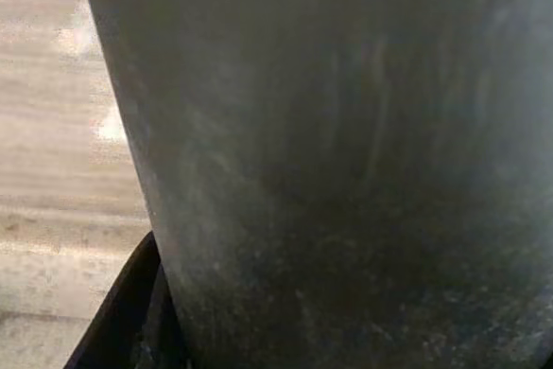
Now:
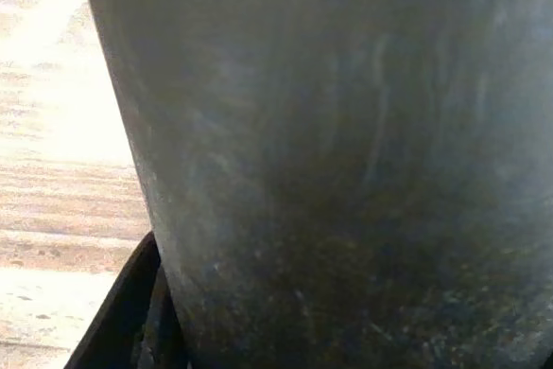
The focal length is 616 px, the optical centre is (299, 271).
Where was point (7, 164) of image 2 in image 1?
[77, 149]
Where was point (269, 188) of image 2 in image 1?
on the gripper
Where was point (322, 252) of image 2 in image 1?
on the gripper
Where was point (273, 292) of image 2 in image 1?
on the gripper
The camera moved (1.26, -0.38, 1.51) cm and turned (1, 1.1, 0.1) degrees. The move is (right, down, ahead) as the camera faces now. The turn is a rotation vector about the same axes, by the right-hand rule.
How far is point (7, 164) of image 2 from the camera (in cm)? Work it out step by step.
Match in image 1: (77, 149)
Lens distortion: small
With the camera's turn undone = (77, 149) rotated by (-1, -1.1, -0.1) degrees = (64, 160)
Disparity in x = 64 - 7 = 57 px
Pixels from centre = 64 - 299 = -235 px
Depth = (focal length · move right - pixels from centre · move ahead) / disparity = (616 · 1.26 - (-235) · 1.51) / 57 = (776.16 - (-354.85)) / 57 = 1131.01 / 57 = 19.8 cm
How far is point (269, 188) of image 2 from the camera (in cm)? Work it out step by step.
Match in image 1: it moves with the camera, so can't triangulate
Depth by eye ≈ 4.3 cm
